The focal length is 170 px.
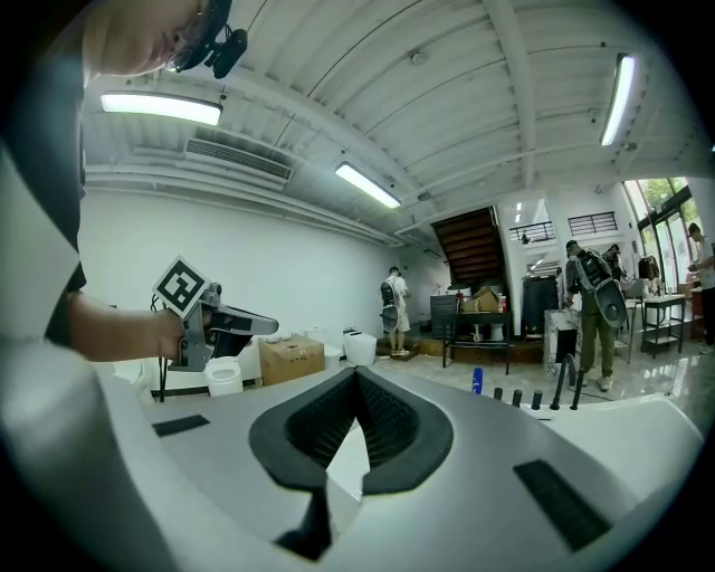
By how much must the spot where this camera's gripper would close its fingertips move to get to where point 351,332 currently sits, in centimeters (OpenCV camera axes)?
(-6.8, 90.4, 318.5)

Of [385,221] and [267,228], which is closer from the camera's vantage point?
[267,228]

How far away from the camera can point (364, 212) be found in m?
3.352

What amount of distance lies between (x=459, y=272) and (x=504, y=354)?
110.25 inches

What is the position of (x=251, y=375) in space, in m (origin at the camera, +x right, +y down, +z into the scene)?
(-1.460, 1.298, 2.004)

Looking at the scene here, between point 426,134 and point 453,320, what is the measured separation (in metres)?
2.602

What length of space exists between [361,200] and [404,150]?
1.247 metres

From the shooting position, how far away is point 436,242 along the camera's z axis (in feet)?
16.238

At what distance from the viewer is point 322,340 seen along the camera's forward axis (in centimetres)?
266.9

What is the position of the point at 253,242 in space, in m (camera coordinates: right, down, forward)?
(-1.503, -0.611, 2.235)

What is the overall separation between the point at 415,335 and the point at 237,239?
389.4 cm

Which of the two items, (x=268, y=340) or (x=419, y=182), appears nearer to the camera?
(x=268, y=340)

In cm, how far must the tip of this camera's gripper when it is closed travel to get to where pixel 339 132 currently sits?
201.3

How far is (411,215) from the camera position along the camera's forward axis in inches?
137.09

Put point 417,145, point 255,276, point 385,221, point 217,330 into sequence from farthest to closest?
point 385,221
point 255,276
point 417,145
point 217,330

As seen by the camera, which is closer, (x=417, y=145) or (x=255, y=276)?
(x=417, y=145)

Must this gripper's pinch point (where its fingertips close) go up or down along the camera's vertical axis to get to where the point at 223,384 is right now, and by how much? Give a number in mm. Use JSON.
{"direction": "down", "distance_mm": 903}

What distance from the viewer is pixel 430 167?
82.51 inches

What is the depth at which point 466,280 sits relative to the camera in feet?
14.280

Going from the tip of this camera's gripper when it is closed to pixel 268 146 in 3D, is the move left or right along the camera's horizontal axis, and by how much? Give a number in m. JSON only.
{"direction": "left", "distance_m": 0.908}

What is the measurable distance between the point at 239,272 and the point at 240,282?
0.141m

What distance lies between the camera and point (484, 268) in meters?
3.895

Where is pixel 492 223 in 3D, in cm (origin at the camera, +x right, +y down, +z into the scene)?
(306.7, -135.4, 305.3)

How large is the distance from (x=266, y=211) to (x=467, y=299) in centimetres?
385.4

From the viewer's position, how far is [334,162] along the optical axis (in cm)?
200.2

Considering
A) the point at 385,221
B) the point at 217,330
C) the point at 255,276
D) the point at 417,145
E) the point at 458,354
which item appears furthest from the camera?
the point at 385,221

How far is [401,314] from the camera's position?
2.947 meters
